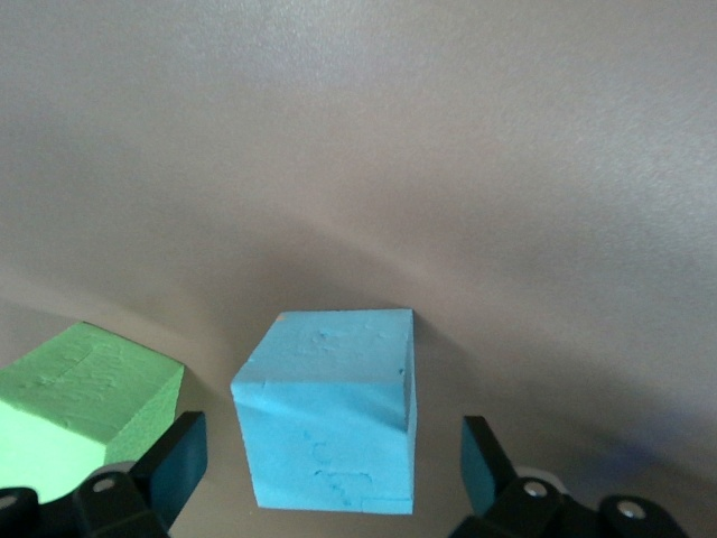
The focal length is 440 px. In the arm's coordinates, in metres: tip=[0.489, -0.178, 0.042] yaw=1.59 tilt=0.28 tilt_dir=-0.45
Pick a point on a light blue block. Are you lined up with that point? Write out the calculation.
Light blue block: at (332, 421)
Going straight down, the gripper lands at: (334, 438)
Offset right in the image ≈ 0.001 m
Offset up in the image ≈ 0.015 m
Image right, in the arm's axes = (cos(yaw), sin(yaw)) = (cos(1.59), sin(1.59)) = (-0.019, 1.000)
Image up, in the arm's axes = (-sin(yaw), cos(yaw)) = (-1.000, -0.019)
Move = offset right × image right + offset up × image up = 0.001 × (-0.019, 1.000) + 0.015 × (-1.000, -0.019) = (-0.015, 0.001) m
New position = tip + move = (0.489, -0.178) + (-0.015, 0.001) = (0.474, -0.177) m
Length of the move = √((-0.015)² + 0.001²) = 0.015 m
Lined up (within 0.02 m)? 0.015 < 0.02, so yes
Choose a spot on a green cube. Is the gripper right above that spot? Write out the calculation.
Green cube: at (83, 404)
Going straight down, the gripper lands at: (334, 438)
Offset right in the image ≈ -0.110 m
Offset up in the image ≈ 0.002 m
Image right, in the arm's axes = (cos(yaw), sin(yaw)) = (cos(1.59), sin(1.59)) = (-0.019, 1.000)
Image up, in the arm's axes = (-sin(yaw), cos(yaw)) = (-1.000, -0.019)
Move = offset right × image right + offset up × image up = -0.110 × (-0.019, 1.000) + 0.002 × (-1.000, -0.019) = (0.000, -0.110) m
New position = tip + move = (0.489, -0.178) + (0.000, -0.110) = (0.489, -0.288) m
Length of the move = √(0.000² + (-0.110)²) = 0.110 m
Lined up (within 0.02 m)? 0.110 ≥ 0.02, so no
